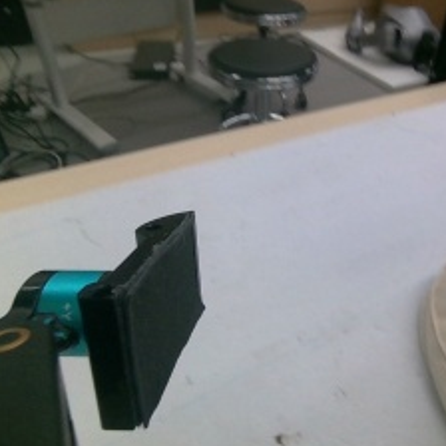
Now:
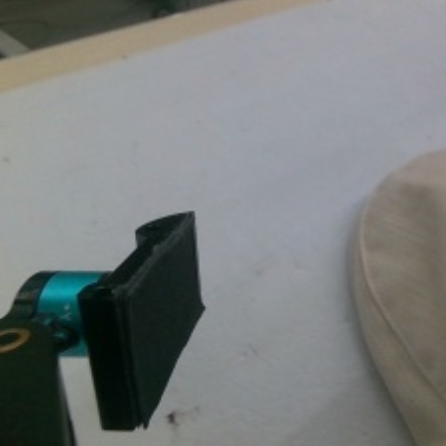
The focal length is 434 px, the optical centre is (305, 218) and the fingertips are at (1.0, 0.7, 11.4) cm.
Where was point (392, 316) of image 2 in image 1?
out of view
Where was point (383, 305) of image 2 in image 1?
out of view
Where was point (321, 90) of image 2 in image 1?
[389, 188]
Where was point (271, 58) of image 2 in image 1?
[348, 161]
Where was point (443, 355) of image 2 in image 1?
out of view
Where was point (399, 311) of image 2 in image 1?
out of view
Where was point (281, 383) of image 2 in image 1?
[367, 421]
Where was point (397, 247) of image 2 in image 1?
out of view
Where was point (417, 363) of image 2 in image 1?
out of view
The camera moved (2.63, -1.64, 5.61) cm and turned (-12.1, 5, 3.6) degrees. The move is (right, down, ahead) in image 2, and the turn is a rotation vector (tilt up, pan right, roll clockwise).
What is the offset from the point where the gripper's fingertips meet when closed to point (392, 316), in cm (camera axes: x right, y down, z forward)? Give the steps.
Match in image 1: out of view, so can't triangulate
Estimated depth ~ 18.1 cm
Right of the camera = (x - centre x) * depth / focal length = (392 - 305) * 18.1 / 434 = 3.6 cm
Down from the camera = (y - centre y) * depth / focal length = (316 - 218) * 18.1 / 434 = 4.1 cm
From the fingertips = (right, down, depth) - fingertips = (3.6, 4.1, 18.1) - (1.0, 0.7, 11.4) = (2.6, 3.4, 6.7) cm
Would the fingertips close on that exact spot? no
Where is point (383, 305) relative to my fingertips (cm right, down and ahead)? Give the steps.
Match in image 1: out of view, so can't triangulate
Estimated depth ~ 18.5 cm
Right of the camera = (x - centre x) * depth / focal length = (383 - 305) * 18.5 / 434 = 3.3 cm
Down from the camera = (y - centre y) * depth / focal length = (305 - 218) * 18.5 / 434 = 3.7 cm
From the fingertips = (right, down, depth) - fingertips = (3.3, 3.7, 18.5) - (1.0, 0.7, 11.4) = (2.3, 3.0, 7.1) cm
Would the fingertips close on that exact spot? no
